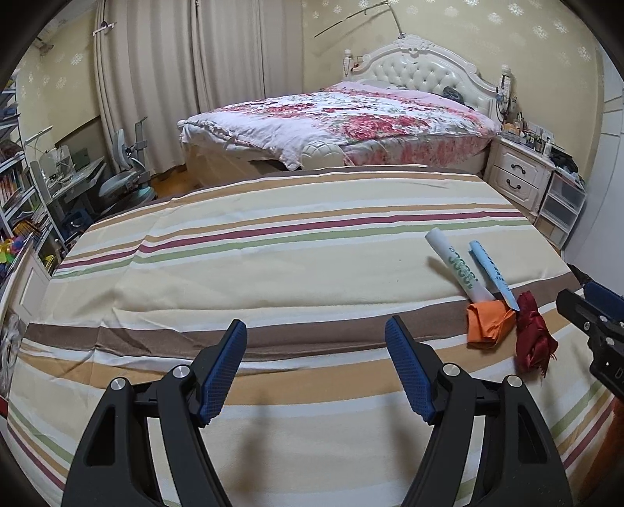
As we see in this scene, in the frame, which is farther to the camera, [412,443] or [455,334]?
[455,334]

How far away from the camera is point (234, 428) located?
112 millimetres

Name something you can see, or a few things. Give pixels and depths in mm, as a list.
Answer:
- light blue tube [491, 273]: 169 mm
- desk chair [125, 179]: 1384 mm
- striped cloth [273, 254]: 222 mm
- floral bed [343, 121]: 598 mm

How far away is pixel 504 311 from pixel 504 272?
0.07 meters

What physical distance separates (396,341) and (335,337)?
65 mm

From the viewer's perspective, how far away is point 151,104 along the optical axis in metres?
1.60

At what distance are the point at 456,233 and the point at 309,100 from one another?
4.607 feet

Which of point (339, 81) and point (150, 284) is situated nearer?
point (150, 284)

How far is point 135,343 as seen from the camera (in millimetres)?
150

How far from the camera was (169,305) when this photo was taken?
0.590 feet

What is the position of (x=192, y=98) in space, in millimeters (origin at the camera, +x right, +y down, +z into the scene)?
(-1290, -1727, 1832)

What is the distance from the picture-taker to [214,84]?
1875 millimetres

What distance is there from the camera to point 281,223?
0.26 meters

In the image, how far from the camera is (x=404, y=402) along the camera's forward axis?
12.1 centimetres

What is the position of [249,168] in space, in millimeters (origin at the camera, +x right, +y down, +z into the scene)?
(-220, -313, 734)

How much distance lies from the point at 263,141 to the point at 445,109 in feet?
4.40

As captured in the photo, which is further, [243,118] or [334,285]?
[243,118]

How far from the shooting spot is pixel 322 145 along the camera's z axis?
442mm
